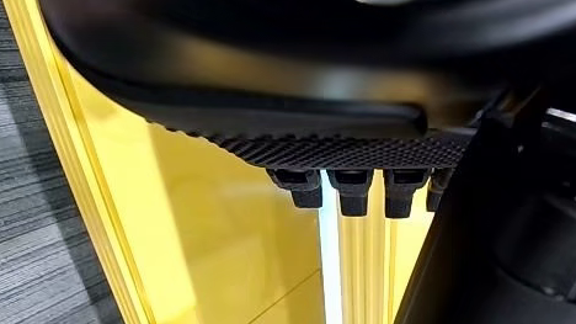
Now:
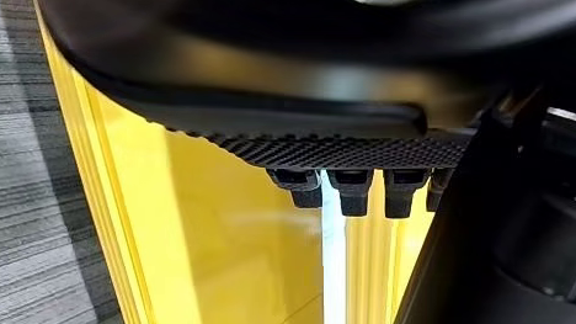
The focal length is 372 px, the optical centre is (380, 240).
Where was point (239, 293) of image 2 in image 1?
[235, 269]
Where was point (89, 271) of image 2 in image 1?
[77, 251]
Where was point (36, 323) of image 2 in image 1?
[27, 306]
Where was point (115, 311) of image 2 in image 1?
[107, 291]
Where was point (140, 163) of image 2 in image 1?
[120, 133]
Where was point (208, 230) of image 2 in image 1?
[198, 205]
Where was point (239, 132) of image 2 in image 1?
on the gripper
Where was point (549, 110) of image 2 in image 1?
on the gripper
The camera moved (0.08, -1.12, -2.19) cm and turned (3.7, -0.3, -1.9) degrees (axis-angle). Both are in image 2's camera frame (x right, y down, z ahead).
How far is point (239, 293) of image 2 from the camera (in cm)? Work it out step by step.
Same point in image 1: (235, 269)
Lens distortion: small
Corrected for the turn = (235, 269) rotated by (-3.7, 0.3, 1.9) degrees = (235, 288)
Shift in y = 288 - 293 = -5 px, too small to triangulate
Depth ≈ 68.5 cm
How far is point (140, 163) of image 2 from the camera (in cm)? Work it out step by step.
Same point in image 1: (120, 133)
Lens distortion: small
Corrected for the turn = (120, 133) rotated by (-3.7, 0.3, 1.9) degrees = (130, 151)
Shift in y = 151 - 163 = -12 px
Pixels from centre = 151 - 240 = -89 px
Depth = (focal length × move down - pixels from centre × move ahead) / shift = (372 × (-1.12) - (-89) × (-2.19)) / (-12) = (-416.64 - 194.91) / (-12) = -611.55 / (-12) = 51.0 cm
